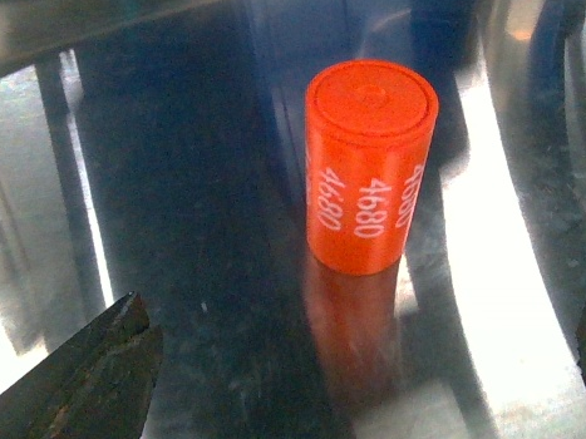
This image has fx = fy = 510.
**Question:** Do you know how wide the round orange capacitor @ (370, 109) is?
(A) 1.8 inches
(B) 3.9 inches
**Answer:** (A) 1.8 inches

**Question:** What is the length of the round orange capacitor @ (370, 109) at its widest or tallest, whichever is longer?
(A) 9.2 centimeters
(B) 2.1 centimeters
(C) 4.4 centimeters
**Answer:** (A) 9.2 centimeters

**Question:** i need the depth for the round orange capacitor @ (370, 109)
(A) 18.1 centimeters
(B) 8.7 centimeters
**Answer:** (A) 18.1 centimeters

